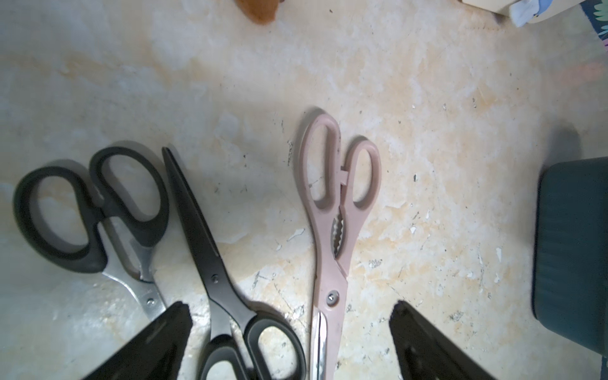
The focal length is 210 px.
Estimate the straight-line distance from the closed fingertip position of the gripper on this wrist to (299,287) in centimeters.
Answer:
6.3

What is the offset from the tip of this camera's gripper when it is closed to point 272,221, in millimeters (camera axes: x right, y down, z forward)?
(-16, -30, 51)

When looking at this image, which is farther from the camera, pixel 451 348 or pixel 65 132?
pixel 65 132

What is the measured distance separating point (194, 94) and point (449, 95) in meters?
0.24

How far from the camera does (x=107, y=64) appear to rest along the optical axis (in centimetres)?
10.9

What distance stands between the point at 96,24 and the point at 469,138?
0.32 metres

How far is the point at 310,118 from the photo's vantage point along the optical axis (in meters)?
0.16

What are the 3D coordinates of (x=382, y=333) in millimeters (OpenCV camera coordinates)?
(76, 119, 188)

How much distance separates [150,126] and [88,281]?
81 mm

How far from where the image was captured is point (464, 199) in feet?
0.76

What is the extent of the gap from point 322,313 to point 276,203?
0.275ft

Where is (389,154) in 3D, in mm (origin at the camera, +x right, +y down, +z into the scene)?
(83, -30, 188)

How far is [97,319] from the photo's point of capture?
110 millimetres

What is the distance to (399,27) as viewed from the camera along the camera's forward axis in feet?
0.62

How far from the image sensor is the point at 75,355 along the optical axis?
0.11 meters

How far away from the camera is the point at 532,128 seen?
0.29 m

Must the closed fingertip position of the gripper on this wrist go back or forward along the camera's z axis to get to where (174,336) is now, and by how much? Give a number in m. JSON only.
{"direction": "back", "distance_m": 0.017}

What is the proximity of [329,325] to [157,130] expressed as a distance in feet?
0.54

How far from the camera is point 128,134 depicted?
4.47 inches

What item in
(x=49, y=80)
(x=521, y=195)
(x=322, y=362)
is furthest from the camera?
(x=521, y=195)

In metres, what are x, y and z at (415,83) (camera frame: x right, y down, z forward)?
(0.112, -0.094, 0.199)

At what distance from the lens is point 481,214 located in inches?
9.70

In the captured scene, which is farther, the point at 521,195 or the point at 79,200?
the point at 521,195

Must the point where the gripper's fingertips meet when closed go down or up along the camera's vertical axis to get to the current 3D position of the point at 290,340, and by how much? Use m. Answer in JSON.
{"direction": "down", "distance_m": 0.048}

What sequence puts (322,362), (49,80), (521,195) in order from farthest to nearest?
(521,195) > (322,362) > (49,80)

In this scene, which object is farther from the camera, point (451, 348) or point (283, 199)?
point (283, 199)
